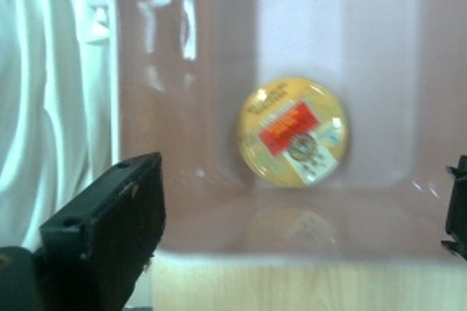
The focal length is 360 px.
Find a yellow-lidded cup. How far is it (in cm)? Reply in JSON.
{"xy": [293, 131], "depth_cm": 24.8}
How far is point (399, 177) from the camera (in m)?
0.253
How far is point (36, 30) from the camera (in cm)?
26.0
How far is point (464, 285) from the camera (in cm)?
25.7
